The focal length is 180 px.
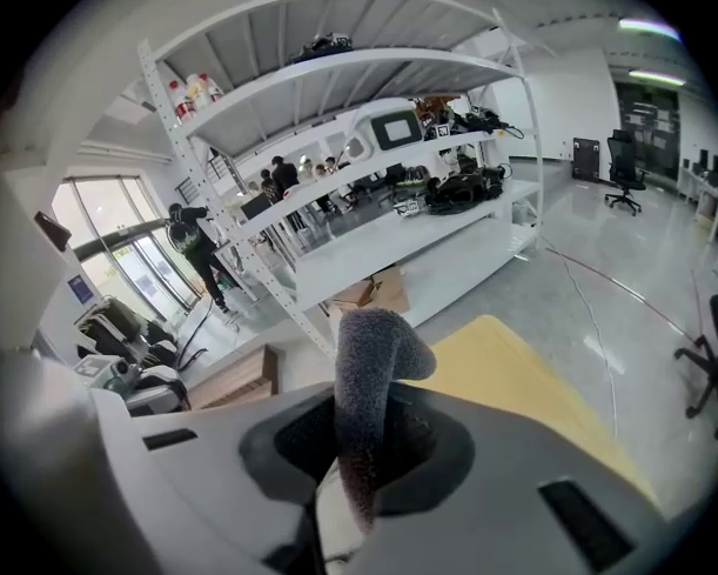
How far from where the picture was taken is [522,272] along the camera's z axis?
44.13 inches

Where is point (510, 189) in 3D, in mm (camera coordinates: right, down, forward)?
(1043, -690, 924)

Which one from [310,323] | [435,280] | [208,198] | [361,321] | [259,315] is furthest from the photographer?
[259,315]

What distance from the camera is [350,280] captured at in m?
0.783

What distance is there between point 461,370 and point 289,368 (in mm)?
1367

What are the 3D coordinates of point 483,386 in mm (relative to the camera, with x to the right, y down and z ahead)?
(177, 139, 200)

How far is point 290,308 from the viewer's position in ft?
2.394

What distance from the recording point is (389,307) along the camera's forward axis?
1046 millimetres

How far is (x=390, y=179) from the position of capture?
2.949 meters

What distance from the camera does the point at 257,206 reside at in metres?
0.615

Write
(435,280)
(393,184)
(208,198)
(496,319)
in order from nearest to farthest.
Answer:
1. (496,319)
2. (208,198)
3. (435,280)
4. (393,184)

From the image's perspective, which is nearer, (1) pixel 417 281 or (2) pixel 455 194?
(2) pixel 455 194

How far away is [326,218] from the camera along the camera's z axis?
13.593ft

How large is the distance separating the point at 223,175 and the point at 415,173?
564.1 cm

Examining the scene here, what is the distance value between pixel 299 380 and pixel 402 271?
3.855ft

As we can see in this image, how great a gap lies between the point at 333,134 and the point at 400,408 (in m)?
6.821

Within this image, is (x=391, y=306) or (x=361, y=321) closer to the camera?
(x=361, y=321)

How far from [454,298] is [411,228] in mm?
522

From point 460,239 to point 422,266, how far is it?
514 mm

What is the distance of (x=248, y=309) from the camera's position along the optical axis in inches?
74.77

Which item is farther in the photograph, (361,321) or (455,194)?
(455,194)

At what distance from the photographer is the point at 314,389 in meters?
0.082

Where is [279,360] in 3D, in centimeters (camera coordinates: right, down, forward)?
(-68.5, 61.7, 137.8)
